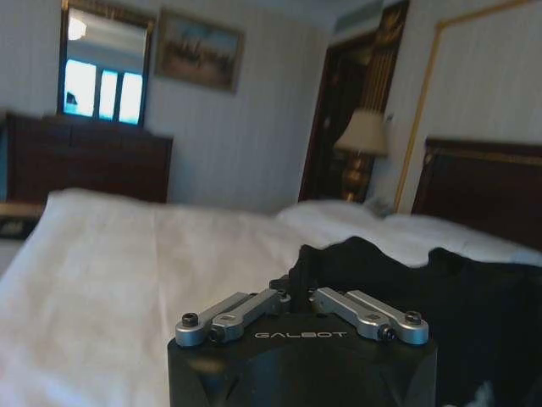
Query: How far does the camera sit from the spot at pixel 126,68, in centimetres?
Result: 294.0 cm
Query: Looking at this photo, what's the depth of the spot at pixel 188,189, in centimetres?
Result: 344.7 cm
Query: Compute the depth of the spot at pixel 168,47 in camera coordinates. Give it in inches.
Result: 120.2 in
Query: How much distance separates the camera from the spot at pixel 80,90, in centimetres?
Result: 284.0 cm
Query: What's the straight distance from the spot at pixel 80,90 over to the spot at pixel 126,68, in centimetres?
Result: 43.6 cm
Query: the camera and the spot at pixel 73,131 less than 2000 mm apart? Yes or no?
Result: no
